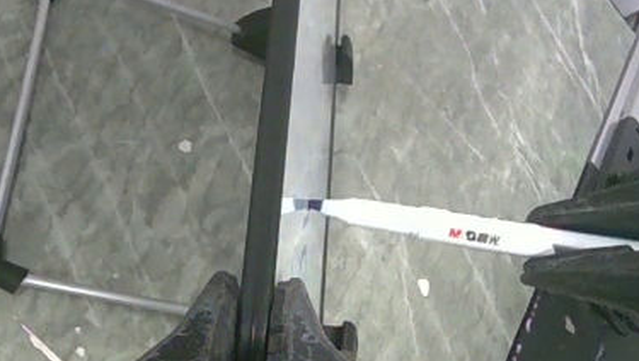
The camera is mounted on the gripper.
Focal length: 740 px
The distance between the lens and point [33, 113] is 312 mm.
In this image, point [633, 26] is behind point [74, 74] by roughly 408 mm.
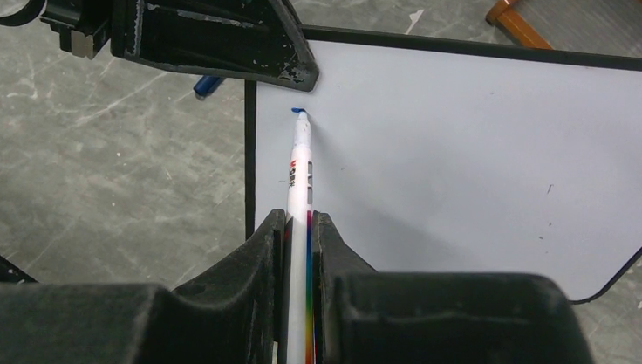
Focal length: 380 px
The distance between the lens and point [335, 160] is 221 mm.
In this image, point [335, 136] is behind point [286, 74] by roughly 36 mm.
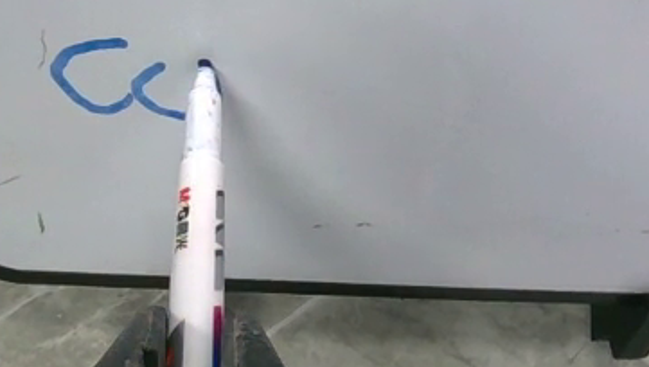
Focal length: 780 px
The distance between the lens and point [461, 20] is 186 mm.
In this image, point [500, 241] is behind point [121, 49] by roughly 68 mm.
